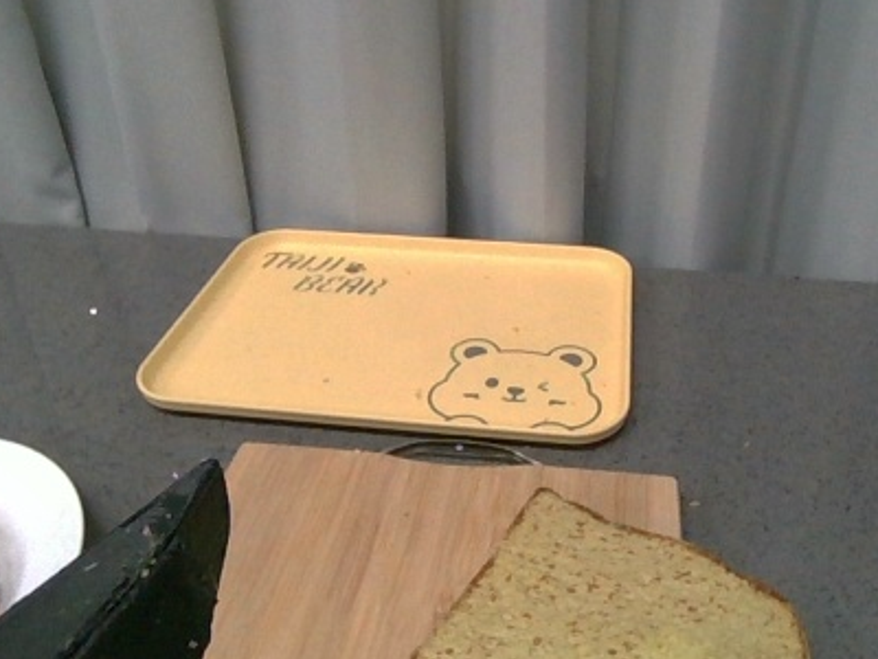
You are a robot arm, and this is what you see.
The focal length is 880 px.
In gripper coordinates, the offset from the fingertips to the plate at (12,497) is 0.26 m to the left, 0.25 m down and 0.25 m forward.
